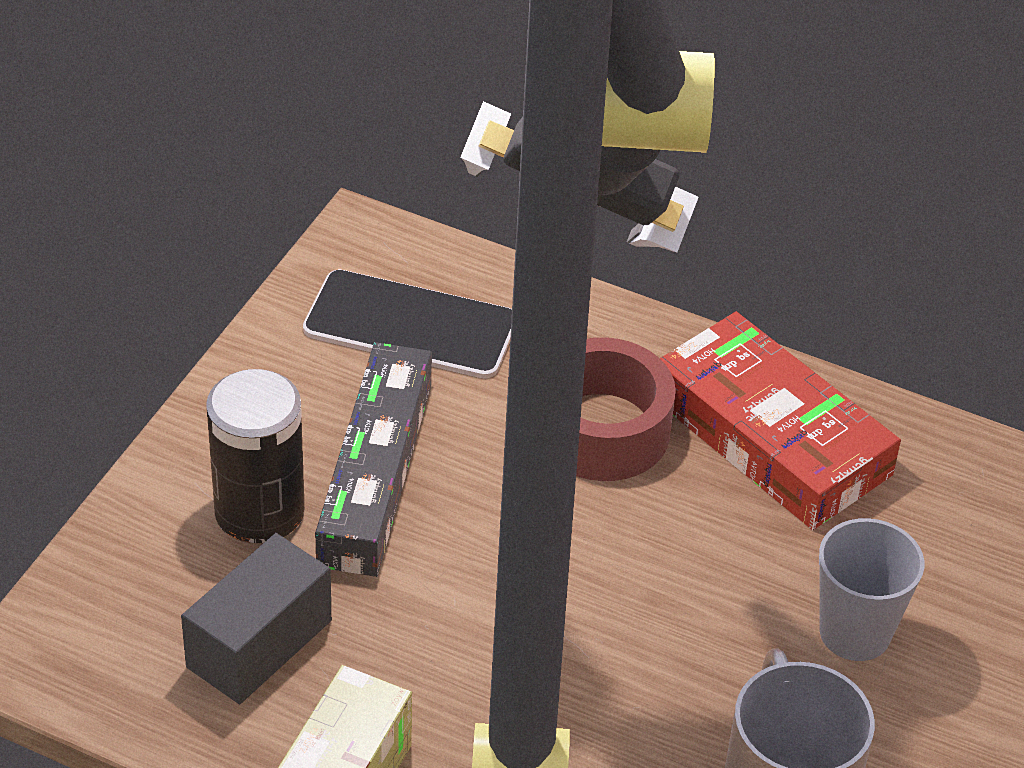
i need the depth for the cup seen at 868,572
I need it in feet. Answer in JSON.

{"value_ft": 5.7}

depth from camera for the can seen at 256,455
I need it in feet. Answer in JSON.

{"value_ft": 5.6}

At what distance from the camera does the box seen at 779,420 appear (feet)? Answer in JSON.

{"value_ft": 6.0}

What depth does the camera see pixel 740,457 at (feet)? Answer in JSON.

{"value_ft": 6.0}

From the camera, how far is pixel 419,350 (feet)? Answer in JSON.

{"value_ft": 6.1}

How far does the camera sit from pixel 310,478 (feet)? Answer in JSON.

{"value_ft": 6.0}

